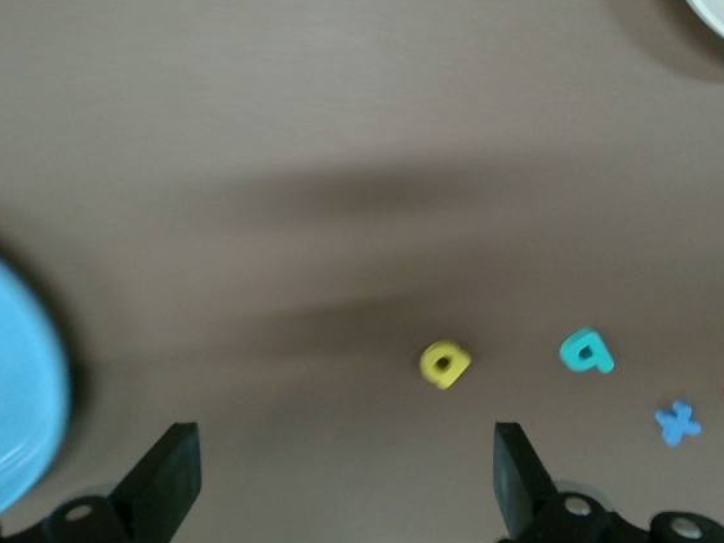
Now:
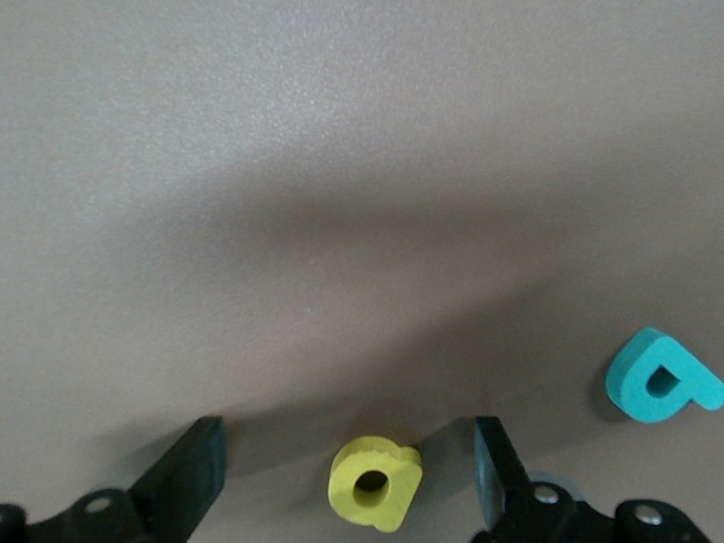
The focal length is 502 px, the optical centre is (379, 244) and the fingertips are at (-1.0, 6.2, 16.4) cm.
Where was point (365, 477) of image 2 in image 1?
[441, 359]
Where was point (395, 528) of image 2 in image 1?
[447, 386]
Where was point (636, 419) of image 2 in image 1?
[570, 368]
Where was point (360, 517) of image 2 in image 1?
[432, 378]
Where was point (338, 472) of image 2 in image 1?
[429, 356]
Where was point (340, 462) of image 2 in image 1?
[432, 349]
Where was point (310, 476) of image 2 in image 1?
[413, 353]
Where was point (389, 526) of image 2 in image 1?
[444, 386]
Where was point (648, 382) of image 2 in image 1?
[580, 352]
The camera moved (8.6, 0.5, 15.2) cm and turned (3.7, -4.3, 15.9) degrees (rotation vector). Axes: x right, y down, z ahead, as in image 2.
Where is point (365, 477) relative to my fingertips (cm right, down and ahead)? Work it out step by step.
Match in image 1: (441, 359)
Lens distortion: small
Without the rotation = (441, 359) rotated by (-3.7, 4.3, -15.9) degrees = (515, 368)
Disparity in x = 515 - 365 = 150 px
Pixels from centre = 515 - 379 = 136 px
Depth = (focal length * move right - pixels from centre * move ahead) / disparity = (502 * 8.6 - 136 * 15.2) / 150 = (4317.2 - 2067.2) / 150 = 2250 / 150 = 15.0 cm
Right of the camera = (x - centre x) * depth / focal length = (365 - 379) * 15.0 / 502 = -0.4 cm
Down from the camera = (y - centre y) * depth / focal length = (477 - 244) * 15.0 / 502 = 7.0 cm
From the fingertips = (right, down, depth) - fingertips = (-0.4, 7.0, 15.0) - (-1.0, 6.2, 16.4) = (0.6, 0.8, -1.4) cm
Would closing now pinch that exact spot? yes
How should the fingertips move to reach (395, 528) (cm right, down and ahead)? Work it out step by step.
Match in image 1: (447, 386)
Lens distortion: small
Without the rotation = (447, 386) rotated by (-3.7, 4.3, -15.9) degrees = (530, 393)
Disparity in x = 530 - 395 = 135 px
Pixels from centre = 530 - 379 = 151 px
Depth = (focal length * move right - pixels from centre * move ahead) / disparity = (502 * 8.6 - 151 * 15.2) / 135 = (4317.2 - 2295.2) / 135 = 2022 / 135 = 15.0 cm
Right of the camera = (x - centre x) * depth / focal length = (395 - 379) * 15.0 / 502 = 0.5 cm
Down from the camera = (y - centre y) * depth / focal length = (528 - 244) * 15.0 / 502 = 8.5 cm
From the fingertips = (right, down, depth) - fingertips = (0.5, 8.5, 15.0) - (-1.0, 6.2, 16.4) = (1.5, 2.3, -1.4) cm
Would closing now pinch that exact spot? no
